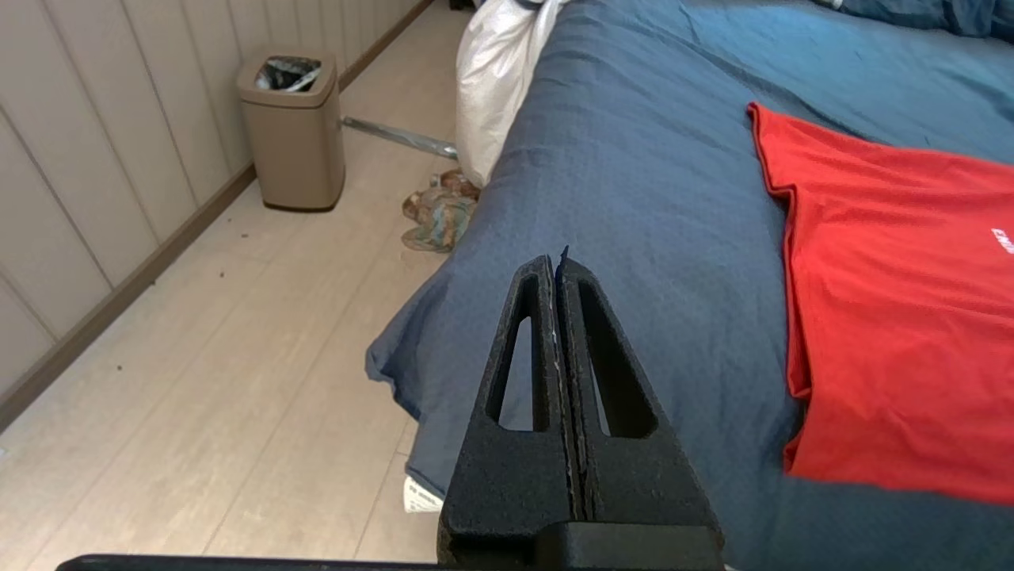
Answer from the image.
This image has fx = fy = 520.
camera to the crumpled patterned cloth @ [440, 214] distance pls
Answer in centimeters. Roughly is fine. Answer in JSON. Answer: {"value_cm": 112}
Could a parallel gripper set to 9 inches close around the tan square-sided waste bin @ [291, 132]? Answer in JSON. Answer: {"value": true}
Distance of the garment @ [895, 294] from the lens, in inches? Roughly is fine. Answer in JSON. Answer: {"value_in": 15}
